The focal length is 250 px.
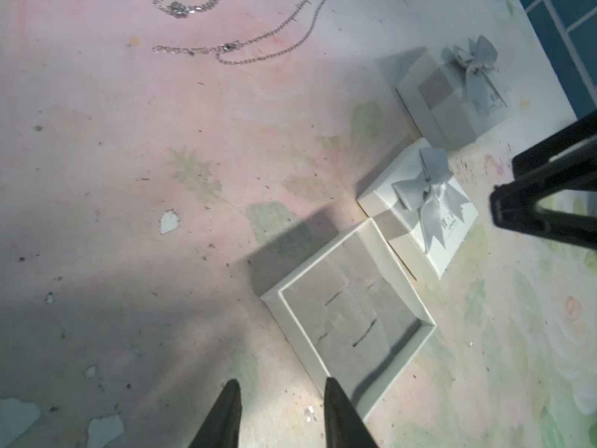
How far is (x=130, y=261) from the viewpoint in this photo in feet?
0.388

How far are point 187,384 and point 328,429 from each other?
0.241 feet

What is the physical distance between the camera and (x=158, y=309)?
0.118 meters

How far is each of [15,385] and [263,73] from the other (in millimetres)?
203

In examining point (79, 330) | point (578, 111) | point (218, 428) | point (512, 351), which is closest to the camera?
point (218, 428)

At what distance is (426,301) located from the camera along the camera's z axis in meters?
0.189

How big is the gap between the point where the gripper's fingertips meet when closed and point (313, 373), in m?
0.048

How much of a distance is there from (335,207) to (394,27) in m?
0.192

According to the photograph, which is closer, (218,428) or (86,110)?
(218,428)

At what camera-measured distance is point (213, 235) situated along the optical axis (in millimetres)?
138

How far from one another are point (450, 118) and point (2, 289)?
0.940 feet

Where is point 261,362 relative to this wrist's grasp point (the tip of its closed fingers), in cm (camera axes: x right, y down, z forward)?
(-1.4, 1.4, 3.9)

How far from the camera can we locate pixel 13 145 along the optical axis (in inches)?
4.37

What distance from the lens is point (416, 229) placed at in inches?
6.76

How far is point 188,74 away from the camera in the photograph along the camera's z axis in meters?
0.157

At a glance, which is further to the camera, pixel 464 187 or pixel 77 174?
pixel 464 187

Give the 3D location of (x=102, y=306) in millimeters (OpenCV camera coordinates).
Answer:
(-91, 36, 109)

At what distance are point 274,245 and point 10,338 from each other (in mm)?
124

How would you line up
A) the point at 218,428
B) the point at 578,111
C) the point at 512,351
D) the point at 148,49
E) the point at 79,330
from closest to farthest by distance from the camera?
the point at 218,428 → the point at 79,330 → the point at 148,49 → the point at 512,351 → the point at 578,111

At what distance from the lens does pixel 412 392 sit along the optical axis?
0.165m

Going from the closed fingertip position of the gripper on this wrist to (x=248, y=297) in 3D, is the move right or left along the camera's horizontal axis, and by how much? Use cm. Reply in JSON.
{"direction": "left", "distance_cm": 2.2}

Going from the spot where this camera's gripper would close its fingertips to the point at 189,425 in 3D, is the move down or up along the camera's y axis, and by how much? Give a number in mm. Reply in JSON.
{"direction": "down", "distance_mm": 33}

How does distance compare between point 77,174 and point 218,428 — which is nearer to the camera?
point 218,428

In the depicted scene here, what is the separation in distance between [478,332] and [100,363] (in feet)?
0.826

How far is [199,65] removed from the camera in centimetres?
16.2

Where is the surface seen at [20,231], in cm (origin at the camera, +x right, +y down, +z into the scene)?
(-12.4, 0.3, 10.4)

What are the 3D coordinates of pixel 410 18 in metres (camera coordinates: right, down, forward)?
(0.109, -0.189, 0.270)
